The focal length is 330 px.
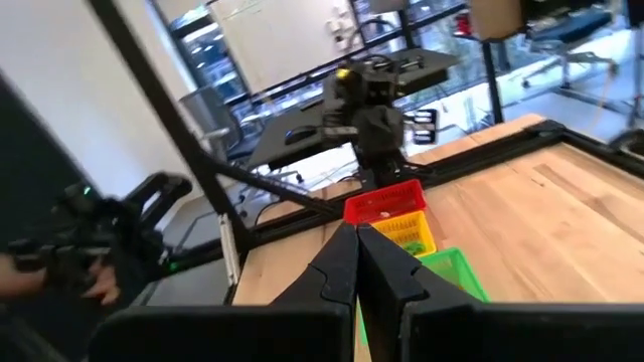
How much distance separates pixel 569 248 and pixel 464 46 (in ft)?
10.75

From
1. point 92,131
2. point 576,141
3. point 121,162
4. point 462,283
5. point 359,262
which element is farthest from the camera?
point 121,162

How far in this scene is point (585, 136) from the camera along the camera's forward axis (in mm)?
628

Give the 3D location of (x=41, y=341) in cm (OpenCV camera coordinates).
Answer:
(-160.1, 89.9, 179.9)

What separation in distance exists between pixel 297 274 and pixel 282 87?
2793 millimetres

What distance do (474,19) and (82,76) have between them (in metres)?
3.11

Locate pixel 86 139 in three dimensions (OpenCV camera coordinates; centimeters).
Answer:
(-194.9, -33.1, 258.7)

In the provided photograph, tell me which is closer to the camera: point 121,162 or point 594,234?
point 594,234

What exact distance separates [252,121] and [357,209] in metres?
2.86

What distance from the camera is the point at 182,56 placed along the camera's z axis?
3.37 m

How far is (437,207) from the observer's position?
2.092ft

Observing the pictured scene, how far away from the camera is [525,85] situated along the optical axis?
315.3cm

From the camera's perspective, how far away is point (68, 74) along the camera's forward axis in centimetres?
259.4

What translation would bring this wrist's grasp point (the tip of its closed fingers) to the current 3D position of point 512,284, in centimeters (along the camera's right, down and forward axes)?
(23.6, 12.0, 32.3)

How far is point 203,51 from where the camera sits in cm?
335.8

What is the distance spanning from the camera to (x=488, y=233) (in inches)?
20.76

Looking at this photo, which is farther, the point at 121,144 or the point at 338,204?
the point at 121,144

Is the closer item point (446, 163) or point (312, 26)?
point (446, 163)

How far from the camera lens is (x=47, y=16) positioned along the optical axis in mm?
2535

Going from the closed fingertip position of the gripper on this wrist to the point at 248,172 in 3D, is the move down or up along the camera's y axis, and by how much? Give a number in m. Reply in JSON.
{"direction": "up", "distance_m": 0.035}

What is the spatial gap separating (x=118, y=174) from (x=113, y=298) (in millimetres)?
2672

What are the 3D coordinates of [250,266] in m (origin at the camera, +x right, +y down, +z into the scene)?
(-0.169, 0.187, 0.703)

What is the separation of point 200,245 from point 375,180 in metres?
0.48

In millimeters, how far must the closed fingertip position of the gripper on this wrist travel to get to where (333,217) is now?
627

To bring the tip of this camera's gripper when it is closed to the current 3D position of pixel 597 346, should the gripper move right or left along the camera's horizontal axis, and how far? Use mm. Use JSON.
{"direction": "right", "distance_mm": 19}

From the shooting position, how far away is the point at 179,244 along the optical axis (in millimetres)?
2940

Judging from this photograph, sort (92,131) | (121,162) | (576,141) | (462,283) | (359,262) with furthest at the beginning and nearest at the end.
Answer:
1. (121,162)
2. (92,131)
3. (576,141)
4. (462,283)
5. (359,262)
